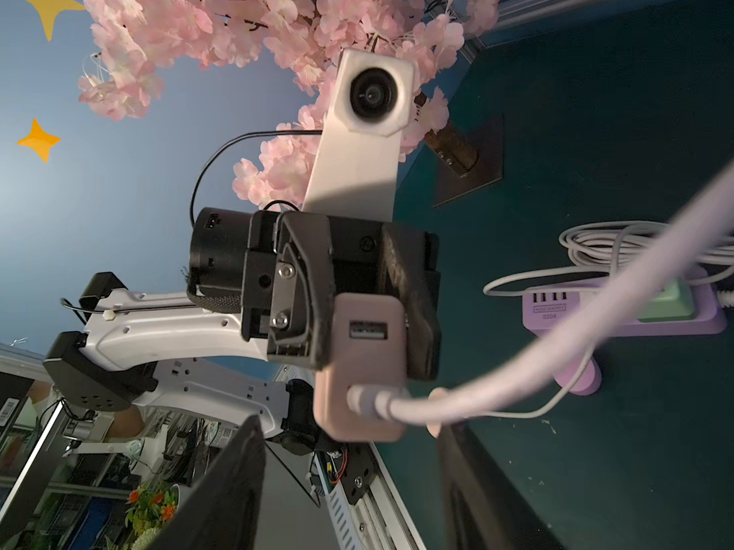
The depth of the pink adapter near (357, 375) is 11.4 cm.
In camera coordinates, the spot at pixel (706, 261) has a depth of 30.7 cm.
From the viewpoint of this photo, the spot at pixel (600, 379) is 36.0 cm away.
Between the spot at pixel (724, 8) and the spot at pixel (674, 393), the one that lies farther from the camera is the spot at pixel (724, 8).
